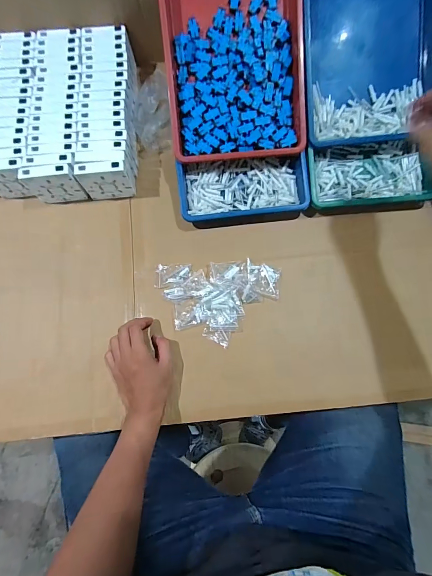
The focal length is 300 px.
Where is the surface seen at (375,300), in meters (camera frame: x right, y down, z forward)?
(0.287, 0.023, 0.540)

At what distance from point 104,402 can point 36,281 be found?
264 mm

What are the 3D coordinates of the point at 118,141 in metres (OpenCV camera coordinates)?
(-0.173, -0.260, 0.533)

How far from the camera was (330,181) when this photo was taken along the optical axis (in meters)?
0.579

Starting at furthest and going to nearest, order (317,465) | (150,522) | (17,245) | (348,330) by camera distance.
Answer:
(17,245) > (348,330) > (317,465) > (150,522)

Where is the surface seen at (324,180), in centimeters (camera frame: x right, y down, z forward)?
(21.0, -20.9, 57.9)

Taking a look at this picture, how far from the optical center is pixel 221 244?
1.915 feet

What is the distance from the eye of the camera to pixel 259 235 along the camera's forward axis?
1.908 feet

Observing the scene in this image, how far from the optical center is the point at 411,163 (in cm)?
58.2

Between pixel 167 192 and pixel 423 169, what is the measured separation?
497mm

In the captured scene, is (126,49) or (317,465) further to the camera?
(126,49)

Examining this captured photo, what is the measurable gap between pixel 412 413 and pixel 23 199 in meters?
1.482

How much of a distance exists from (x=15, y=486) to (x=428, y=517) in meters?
1.491

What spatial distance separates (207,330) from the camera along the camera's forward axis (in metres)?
0.526

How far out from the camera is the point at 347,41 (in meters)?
0.544

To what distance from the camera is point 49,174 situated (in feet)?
1.716

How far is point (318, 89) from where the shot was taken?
1.826 ft

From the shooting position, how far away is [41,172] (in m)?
0.527

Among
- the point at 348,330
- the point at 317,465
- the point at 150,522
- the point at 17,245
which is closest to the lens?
the point at 150,522

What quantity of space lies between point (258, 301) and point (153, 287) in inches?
7.67

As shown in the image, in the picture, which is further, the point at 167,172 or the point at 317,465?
the point at 167,172

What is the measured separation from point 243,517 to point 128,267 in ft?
1.439

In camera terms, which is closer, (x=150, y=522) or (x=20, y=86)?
(x=150, y=522)
